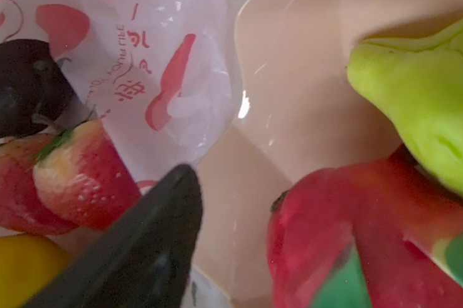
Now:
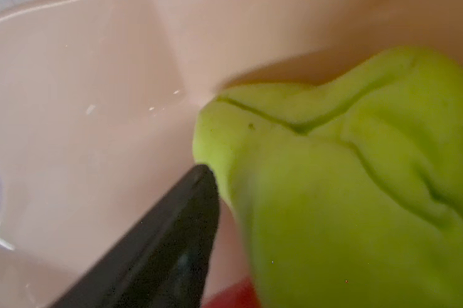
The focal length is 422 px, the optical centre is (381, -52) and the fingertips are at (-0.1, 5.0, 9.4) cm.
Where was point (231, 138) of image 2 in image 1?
[378, 57]
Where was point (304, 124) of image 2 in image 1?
[423, 49]
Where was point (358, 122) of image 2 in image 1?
[459, 42]
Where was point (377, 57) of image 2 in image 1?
out of view
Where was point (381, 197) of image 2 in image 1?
out of view
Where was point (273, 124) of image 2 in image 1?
[404, 51]
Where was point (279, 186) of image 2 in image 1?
[415, 69]
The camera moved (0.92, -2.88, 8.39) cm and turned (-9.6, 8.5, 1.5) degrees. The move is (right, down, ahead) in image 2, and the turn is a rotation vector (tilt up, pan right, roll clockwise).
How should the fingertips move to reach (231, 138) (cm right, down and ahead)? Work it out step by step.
In image 1: (378, 57)
Lens distortion: small
Without the rotation = (378, 57) rotated by (9.6, -8.5, -1.5) degrees = (318, -14)
Shift in y = -14 − 138 = -152 px
Pixels from centre = -14 − (-52) = 38 px
Depth = (focal length × move down − pixels from centre × move ahead) / shift = (422 × (-2.88) − 38 × 8.39) / (-152) = (-1215.36 − 318.82) / (-152) = -1534.18 / (-152) = 10.1 cm
Right of the camera ≈ -3.6 cm
Down from the camera ≈ 4.3 cm
Offset = (right, down, depth) − fingertips = (-3.6, 4.3, 10.1) − (-0.1, 5.0, 9.4) = (-3.5, -0.7, 0.7) cm
Is that point where the fingertips would close? maybe
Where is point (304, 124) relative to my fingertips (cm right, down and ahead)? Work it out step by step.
In image 1: (423, 49)
Lens distortion: small
Without the rotation = (423, 49) rotated by (9.6, -8.5, -1.5) degrees = (361, -24)
Shift in y = -24 − 124 = -148 px
Pixels from centre = -24 − (-52) = 28 px
Depth = (focal length × move down − pixels from centre × move ahead) / shift = (422 × (-2.88) − 28 × 8.39) / (-148) = (-1215.36 − 234.92) / (-148) = -1450.28 / (-148) = 9.8 cm
Right of the camera ≈ -1.8 cm
Down from the camera ≈ 3.9 cm
Offset = (right, down, depth) − fingertips = (-1.8, 3.9, 9.8) − (-0.1, 5.0, 9.4) = (-1.7, -1.1, 0.4) cm
Is that point where the fingertips would close? maybe
